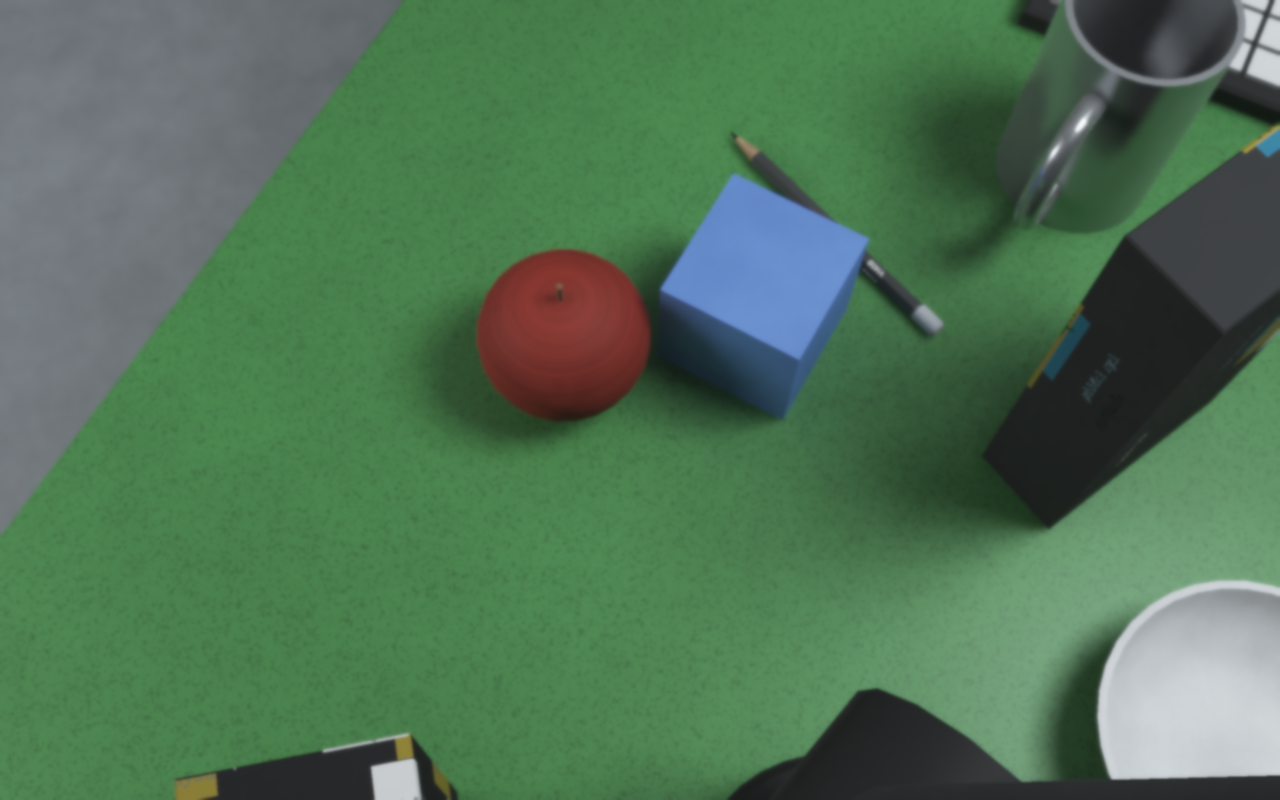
(1) Work out how far the pencil at (869, 261) is from the camera's viewpoint. Reply in plain English.
Solution: The z-distance from the camera to the pencil at (869, 261) is 61.6 cm.
(2) Give an estimate of the distance between the block at (758, 295) and the box at (1151, 337). Reply in plain English.
Solution: Between the block at (758, 295) and the box at (1151, 337), the distance is 16.0 cm.
(3) Say the depth of the block at (758, 295). Reply in plain English.
Solution: The block at (758, 295) sits 54.9 cm from the camera.
(4) The mug at (1111, 106) or the box at (1151, 337): which one is nearer the camera? Reply in plain English.
Solution: Checking the mug at (1111, 106) against the box at (1151, 337), the one with less depth is the box.
(5) Checking: how far is the spot at (1201, 162) from my camera right now? Reply in plain English.
Solution: Looking through the camera, the spot at (1201, 162) is about 64.7 cm away.
